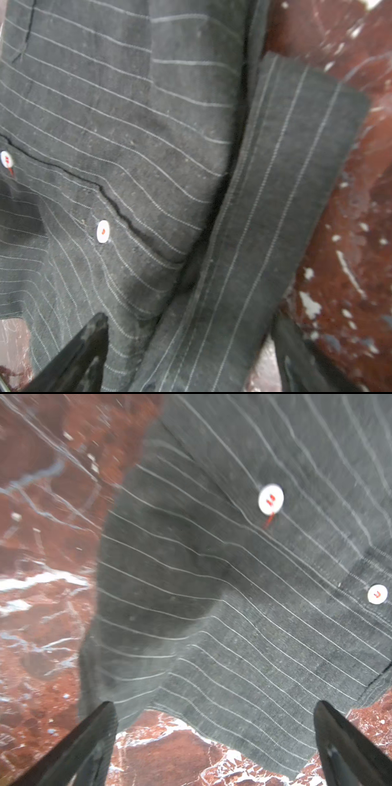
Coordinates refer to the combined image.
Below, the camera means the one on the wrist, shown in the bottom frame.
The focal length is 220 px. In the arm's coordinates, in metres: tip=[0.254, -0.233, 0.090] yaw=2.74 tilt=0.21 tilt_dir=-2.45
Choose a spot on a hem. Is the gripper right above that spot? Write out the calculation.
Hem: pixel (241, 717)
Going straight down, the gripper lands at: (203, 638)
Offset right in the image ≈ 0.029 m
Offset up in the image ≈ -0.066 m
Image right, in the arm's axes = (cos(yaw), sin(yaw)) = (cos(2.74), sin(2.74)) = (-0.920, 0.391)
Image up, in the arm's axes = (-sin(yaw), cos(yaw)) = (-0.391, -0.920)
Move = offset right * image right + offset up * image up = 0.029 * (-0.920, 0.391) + (-0.066) * (-0.391, -0.920) = (-0.001, 0.072) m
Target = tip + move = (0.254, -0.233) + (-0.001, 0.072) = (0.253, -0.161) m
Length of the move = sqrt((-0.001)^2 + 0.072^2) = 0.072 m
Lined up (within 0.02 m)? 0.072 >= 0.02, so no
